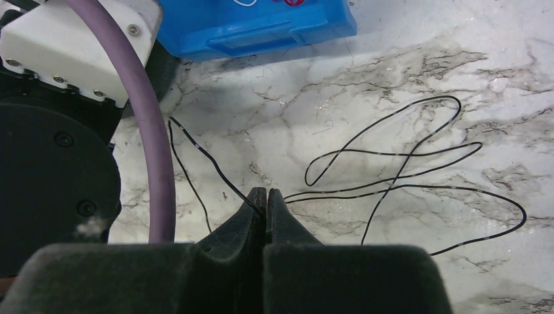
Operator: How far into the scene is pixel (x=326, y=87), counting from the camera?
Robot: Estimated at 243 mm.
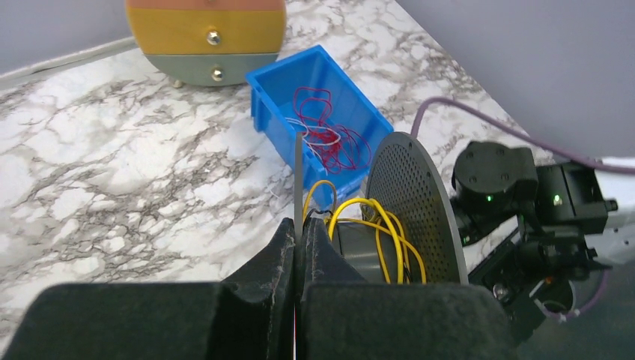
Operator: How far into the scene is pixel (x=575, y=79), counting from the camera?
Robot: Estimated at 651 mm.
